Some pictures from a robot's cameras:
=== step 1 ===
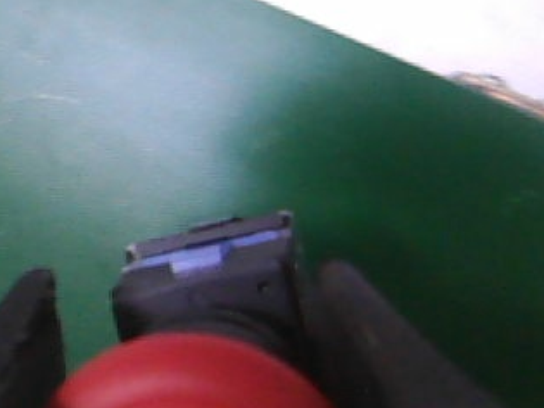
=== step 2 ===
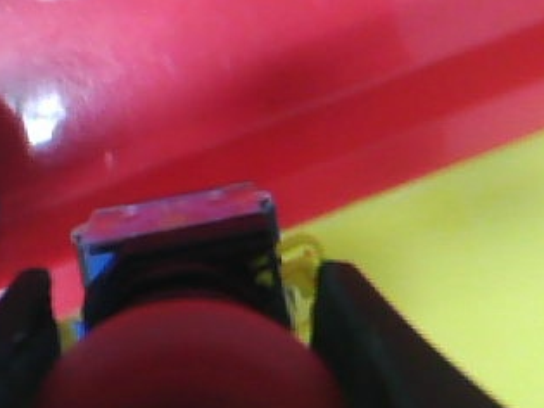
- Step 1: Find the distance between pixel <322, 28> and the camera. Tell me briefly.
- It's roughly 20.0 cm from the lens.
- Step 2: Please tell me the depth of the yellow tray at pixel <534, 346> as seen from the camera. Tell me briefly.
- 28.7 cm, roughly.
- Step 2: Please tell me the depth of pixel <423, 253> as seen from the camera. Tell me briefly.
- 27.5 cm from the camera.
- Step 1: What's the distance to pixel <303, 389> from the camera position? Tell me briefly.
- 9.2 cm or so.
